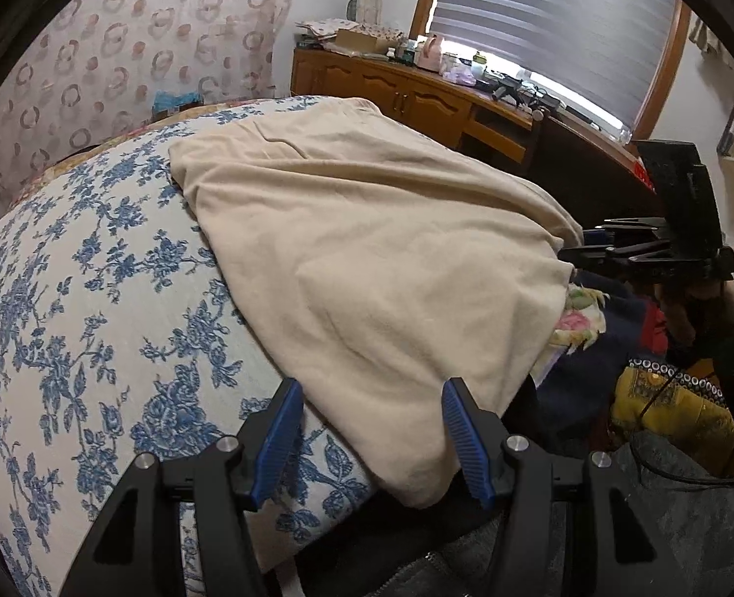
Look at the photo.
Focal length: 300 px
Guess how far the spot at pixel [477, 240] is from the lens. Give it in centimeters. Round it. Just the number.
18
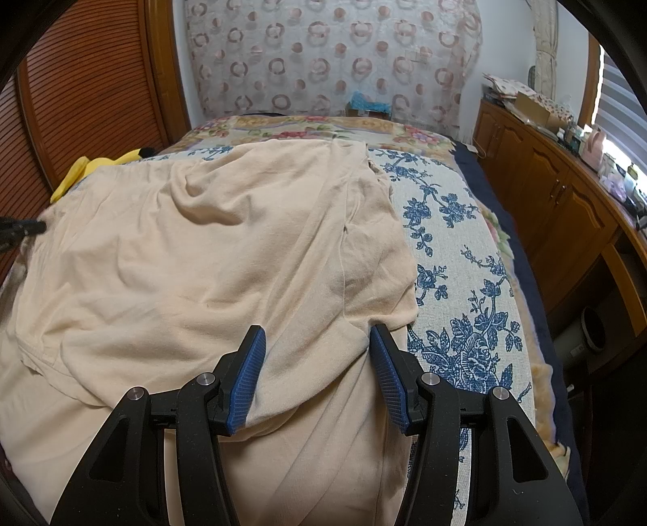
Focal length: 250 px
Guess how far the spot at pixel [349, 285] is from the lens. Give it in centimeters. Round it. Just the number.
13
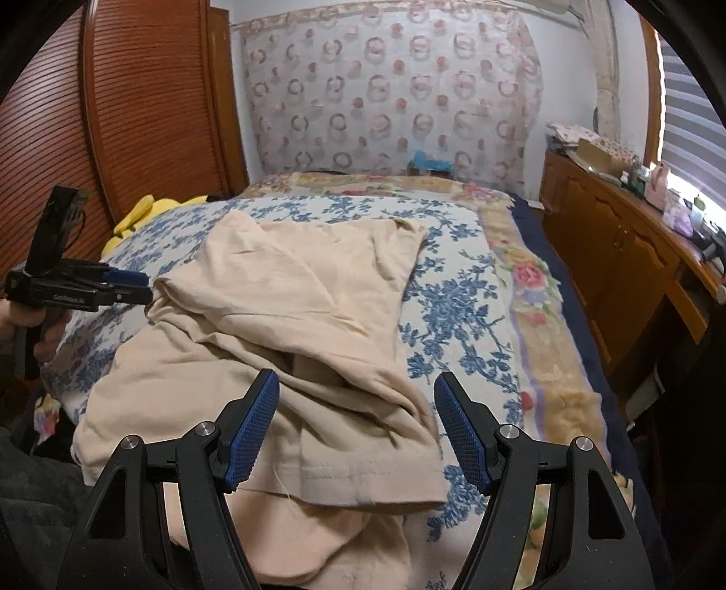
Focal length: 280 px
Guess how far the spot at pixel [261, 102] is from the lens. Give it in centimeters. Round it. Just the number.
178
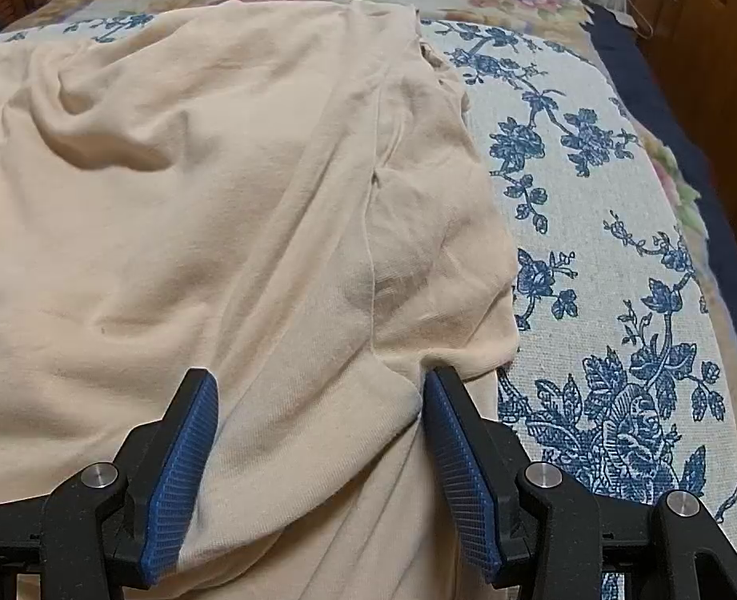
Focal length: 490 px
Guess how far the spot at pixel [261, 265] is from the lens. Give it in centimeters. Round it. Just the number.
13
